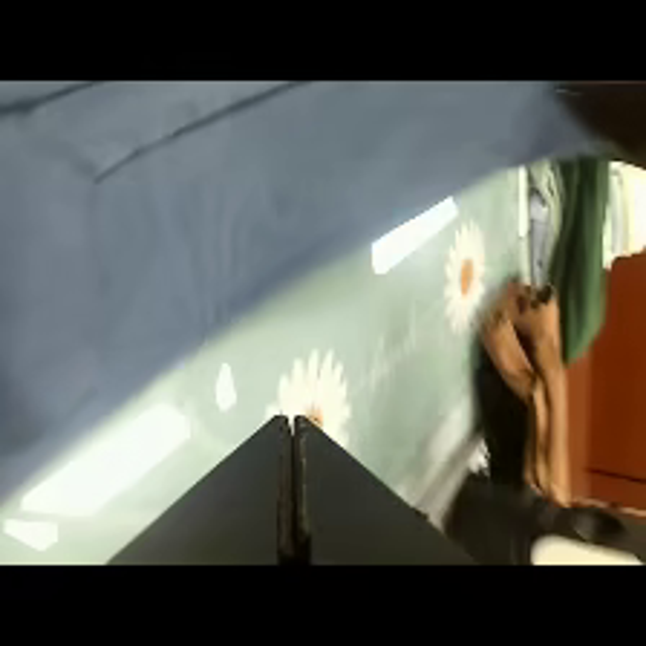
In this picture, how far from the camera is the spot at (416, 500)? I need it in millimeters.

Roughly 669 millimeters from the viewpoint.

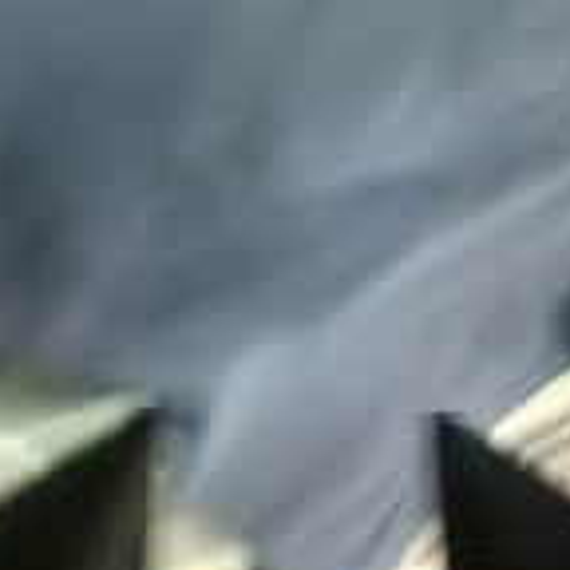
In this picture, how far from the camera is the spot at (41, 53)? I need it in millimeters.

Roughly 123 millimeters from the viewpoint.

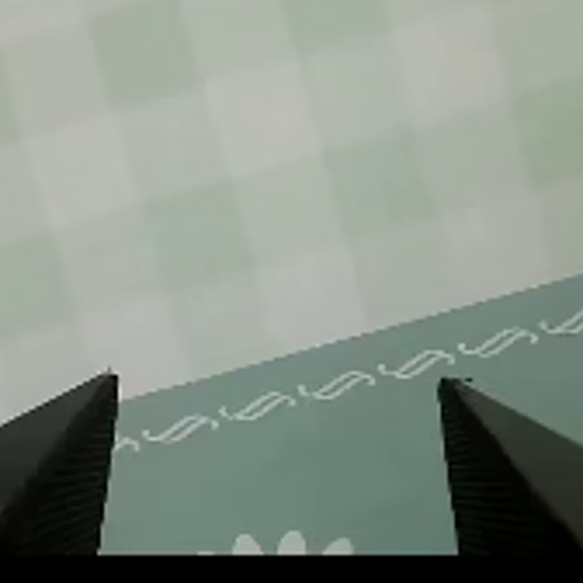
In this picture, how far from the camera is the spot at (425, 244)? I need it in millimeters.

Roughly 347 millimeters from the viewpoint.

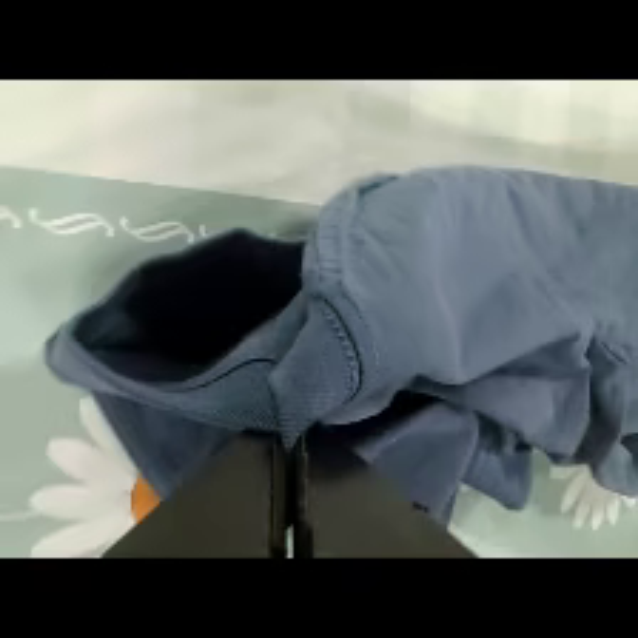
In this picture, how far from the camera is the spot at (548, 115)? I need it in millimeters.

Roughly 403 millimeters from the viewpoint.

